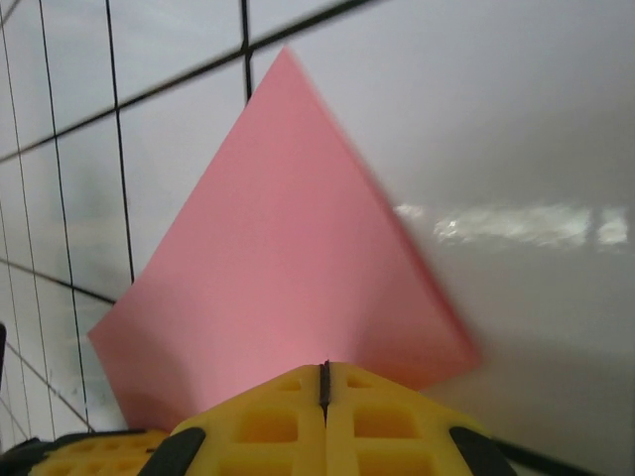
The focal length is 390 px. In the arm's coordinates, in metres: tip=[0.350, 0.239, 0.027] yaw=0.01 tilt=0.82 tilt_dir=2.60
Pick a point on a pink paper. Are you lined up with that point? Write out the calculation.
Pink paper: pixel (288, 267)
Spot straight below the gripper: (362, 368)
Offset right in the image ≈ -0.027 m
Offset up in the image ≈ 0.025 m
Image right, in the arm's axes = (cos(yaw), sin(yaw)) = (cos(0.01), sin(0.01)) = (1.000, 0.010)
Image up, in the arm's axes = (-sin(yaw), cos(yaw)) = (-0.010, 1.000)
Move = offset right × image right + offset up × image up = -0.027 × (1.000, 0.010) + 0.025 × (-0.010, 1.000) = (-0.027, 0.025) m
Goal = tip + move = (0.350, 0.239) + (-0.027, 0.025) = (0.323, 0.264) m
Length of the move = √((-0.027)² + 0.025²) = 0.037 m
Lined up (within 0.02 m)? 0.037 ≥ 0.02, so no
